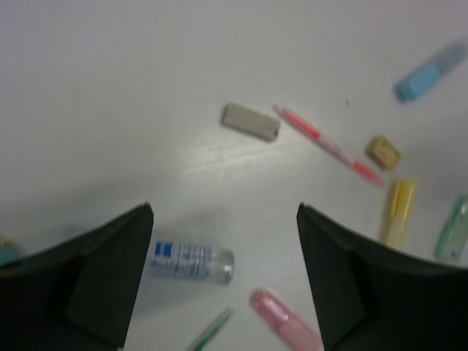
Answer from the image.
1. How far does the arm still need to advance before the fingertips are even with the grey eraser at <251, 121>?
To be level with the grey eraser at <251, 121>, the gripper must still advance 13.6 centimeters.
